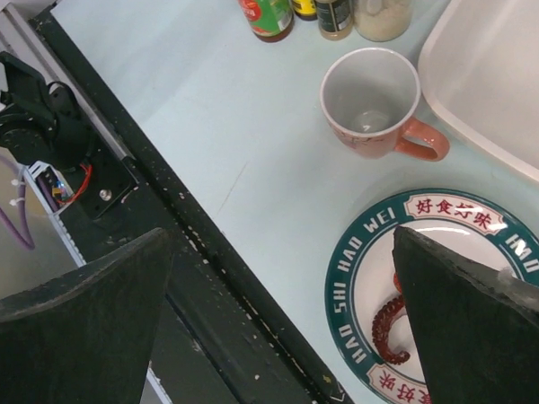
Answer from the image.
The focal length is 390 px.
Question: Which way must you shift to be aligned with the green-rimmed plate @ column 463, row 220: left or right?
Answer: Right, judging by the image.

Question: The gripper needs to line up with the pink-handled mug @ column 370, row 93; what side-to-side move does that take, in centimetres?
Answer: About 8.7cm right, I think.

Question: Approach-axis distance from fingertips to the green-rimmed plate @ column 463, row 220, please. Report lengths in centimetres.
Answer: About 12.5cm, forward only.

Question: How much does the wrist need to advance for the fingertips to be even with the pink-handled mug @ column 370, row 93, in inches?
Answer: Still 9.1in.

